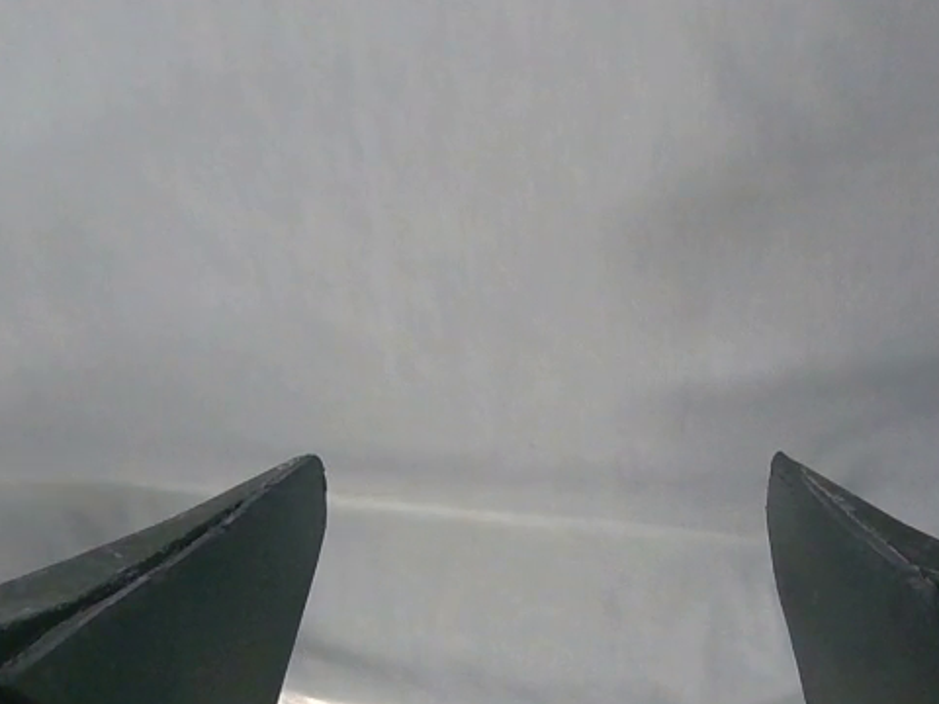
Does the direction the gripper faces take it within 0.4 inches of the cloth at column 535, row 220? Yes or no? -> No.
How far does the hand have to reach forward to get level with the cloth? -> Approx. 4.2 inches.
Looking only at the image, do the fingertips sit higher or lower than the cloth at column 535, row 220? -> Lower.
